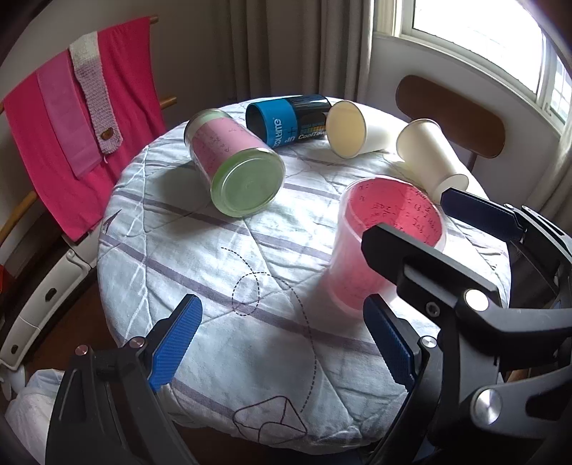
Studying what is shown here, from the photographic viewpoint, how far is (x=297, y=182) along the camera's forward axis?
0.728ft

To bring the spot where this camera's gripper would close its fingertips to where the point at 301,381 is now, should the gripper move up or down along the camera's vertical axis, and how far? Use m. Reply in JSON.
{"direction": "down", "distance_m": 0.051}

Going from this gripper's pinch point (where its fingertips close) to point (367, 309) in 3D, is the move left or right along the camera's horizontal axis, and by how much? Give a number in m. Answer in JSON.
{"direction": "right", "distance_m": 0.045}

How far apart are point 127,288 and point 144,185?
0.14m

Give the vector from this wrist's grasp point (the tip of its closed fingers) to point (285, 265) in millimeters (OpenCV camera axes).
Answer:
(4, -13, 31)

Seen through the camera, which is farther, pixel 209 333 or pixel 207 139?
pixel 207 139

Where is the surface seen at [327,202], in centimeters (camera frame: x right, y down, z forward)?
(4.4, -3.1, 20.3)

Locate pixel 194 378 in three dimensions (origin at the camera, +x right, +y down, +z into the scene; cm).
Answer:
(-5.4, 8.9, 10.9)

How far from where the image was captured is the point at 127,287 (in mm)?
146

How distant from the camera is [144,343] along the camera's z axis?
0.07m

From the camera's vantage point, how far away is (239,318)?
5.33 inches

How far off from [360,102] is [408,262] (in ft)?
2.96

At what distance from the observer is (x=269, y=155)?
163mm

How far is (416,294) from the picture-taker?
5.2 centimetres

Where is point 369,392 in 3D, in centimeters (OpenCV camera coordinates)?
(5.4, 9.6, 10.1)

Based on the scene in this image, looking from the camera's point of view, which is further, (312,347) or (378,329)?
(312,347)

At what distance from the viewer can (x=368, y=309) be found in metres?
0.10

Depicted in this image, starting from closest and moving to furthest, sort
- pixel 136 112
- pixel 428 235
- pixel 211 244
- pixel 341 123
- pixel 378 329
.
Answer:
pixel 378 329 < pixel 428 235 < pixel 211 244 < pixel 341 123 < pixel 136 112

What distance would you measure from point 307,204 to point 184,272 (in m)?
0.12

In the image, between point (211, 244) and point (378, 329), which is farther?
point (211, 244)

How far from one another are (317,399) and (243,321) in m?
0.07

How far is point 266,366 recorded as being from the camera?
116 millimetres

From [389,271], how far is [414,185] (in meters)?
0.20

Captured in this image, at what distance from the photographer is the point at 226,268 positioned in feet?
0.53

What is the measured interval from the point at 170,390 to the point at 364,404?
12.2 centimetres

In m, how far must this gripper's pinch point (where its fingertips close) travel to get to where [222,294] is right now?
0.04

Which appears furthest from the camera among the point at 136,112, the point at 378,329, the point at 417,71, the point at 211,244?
the point at 136,112
